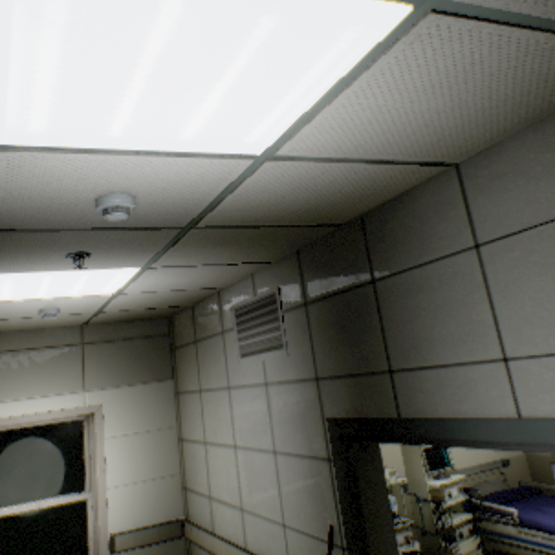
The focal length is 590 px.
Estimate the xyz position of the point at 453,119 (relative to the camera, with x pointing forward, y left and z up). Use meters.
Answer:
(2.14, -0.65, 0.60)

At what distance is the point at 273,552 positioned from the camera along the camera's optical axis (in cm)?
479

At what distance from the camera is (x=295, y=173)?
2488mm

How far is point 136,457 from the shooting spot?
668cm

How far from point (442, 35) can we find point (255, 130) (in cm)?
71

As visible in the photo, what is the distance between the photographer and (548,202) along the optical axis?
7.55 ft

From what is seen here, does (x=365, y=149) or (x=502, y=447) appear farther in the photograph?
(x=502, y=447)

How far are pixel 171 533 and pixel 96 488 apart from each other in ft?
3.04

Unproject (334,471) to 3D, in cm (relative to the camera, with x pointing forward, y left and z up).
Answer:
(391, -34, -116)

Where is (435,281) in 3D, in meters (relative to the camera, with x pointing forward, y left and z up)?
(2.92, -0.76, 0.01)

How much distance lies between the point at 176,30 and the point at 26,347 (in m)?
5.77

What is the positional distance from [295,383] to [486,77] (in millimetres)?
2875

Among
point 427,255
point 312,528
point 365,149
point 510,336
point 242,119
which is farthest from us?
point 312,528

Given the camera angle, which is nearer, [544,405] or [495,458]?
[544,405]

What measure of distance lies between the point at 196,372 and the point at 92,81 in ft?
16.4

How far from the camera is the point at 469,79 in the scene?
1820 millimetres

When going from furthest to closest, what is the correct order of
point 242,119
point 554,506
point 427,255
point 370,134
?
point 554,506 > point 427,255 > point 370,134 > point 242,119

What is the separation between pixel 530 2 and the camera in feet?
4.67

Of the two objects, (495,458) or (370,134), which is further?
(495,458)

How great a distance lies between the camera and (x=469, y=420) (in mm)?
2776

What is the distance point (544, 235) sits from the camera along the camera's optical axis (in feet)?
7.66

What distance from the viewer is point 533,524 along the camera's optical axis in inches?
279

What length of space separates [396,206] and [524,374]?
106 cm
